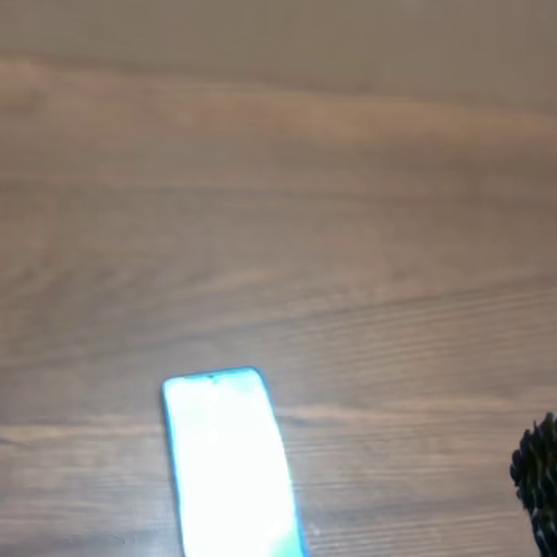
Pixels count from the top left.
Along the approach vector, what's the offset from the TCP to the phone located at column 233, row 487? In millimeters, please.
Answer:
181 millimeters from the fingertips.
